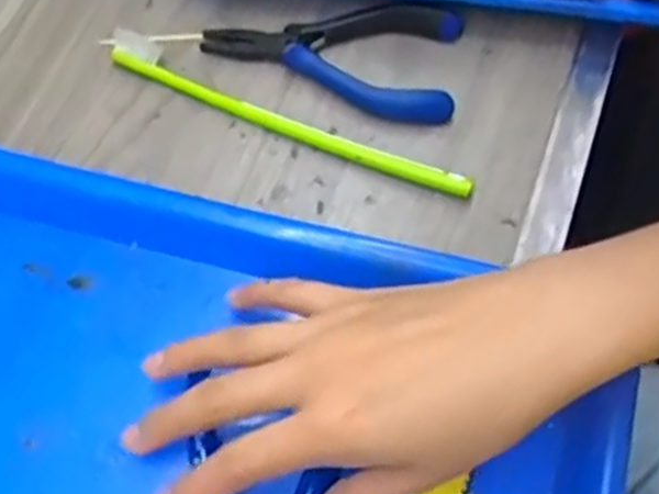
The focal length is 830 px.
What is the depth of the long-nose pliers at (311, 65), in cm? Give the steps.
Edge pixels: (202, 32), (453, 114)
Actual size across the view: about 12.8 cm
Apparent size = sqrt((453 - 202)^2 + (114 - 32)^2) = 264 px
Distance from the camera = focal length * actual size / apparent size = 830 * 12.8 / 264 = 40.2 cm
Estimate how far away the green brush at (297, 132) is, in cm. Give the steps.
Edge pixels: (105, 40), (468, 200)
Actual size across the view: about 18.8 cm
Apparent size = sqrt((468 - 105)^2 + (200 - 40)^2) = 397 px
Distance from the camera = focal length * actual size / apparent size = 830 * 18.8 / 397 = 39.3 cm
